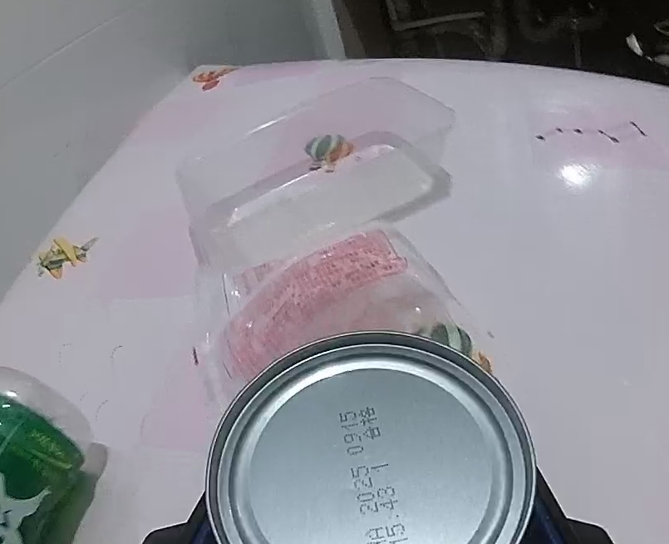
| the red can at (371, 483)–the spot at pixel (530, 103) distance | 36 centimeters |
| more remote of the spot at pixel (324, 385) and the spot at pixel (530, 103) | the spot at pixel (530, 103) |
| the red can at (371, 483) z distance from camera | 9 centimeters |
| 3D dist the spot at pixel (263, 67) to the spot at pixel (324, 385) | 55 centimeters |
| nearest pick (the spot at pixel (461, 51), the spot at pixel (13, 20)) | the spot at pixel (13, 20) |
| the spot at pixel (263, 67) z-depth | 58 centimeters |
